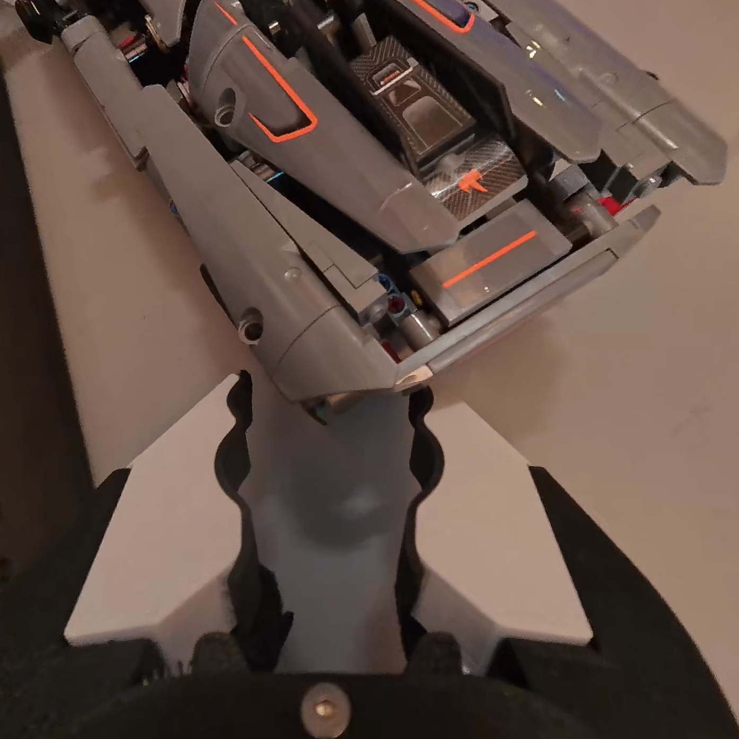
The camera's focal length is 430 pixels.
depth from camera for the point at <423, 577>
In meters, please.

approx. 0.068 meters

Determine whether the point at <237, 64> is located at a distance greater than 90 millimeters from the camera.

yes

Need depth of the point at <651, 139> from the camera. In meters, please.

approx. 0.112 meters

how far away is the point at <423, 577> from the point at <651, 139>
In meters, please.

approx. 0.112 meters

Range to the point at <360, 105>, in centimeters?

approx. 11.5 centimeters

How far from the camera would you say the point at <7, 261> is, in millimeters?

approx. 168 millimeters

